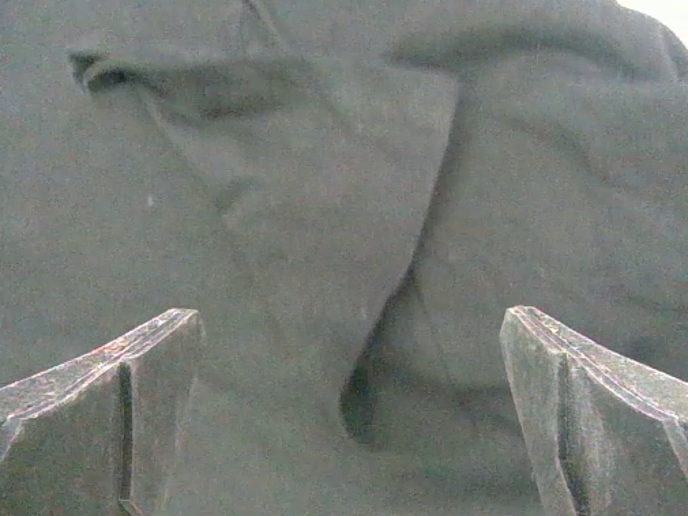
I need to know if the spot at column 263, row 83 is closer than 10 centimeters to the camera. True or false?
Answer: False
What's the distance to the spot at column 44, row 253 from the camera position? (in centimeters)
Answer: I'd estimate 27.6 centimeters.
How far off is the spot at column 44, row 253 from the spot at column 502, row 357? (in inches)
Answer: About 9.0 inches apart.
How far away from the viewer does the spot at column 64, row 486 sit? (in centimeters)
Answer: Looks like 8.7 centimeters.
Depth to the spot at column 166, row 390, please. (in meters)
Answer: 0.127 meters or so.
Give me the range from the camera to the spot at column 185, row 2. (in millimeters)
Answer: Its depth is about 254 millimeters.
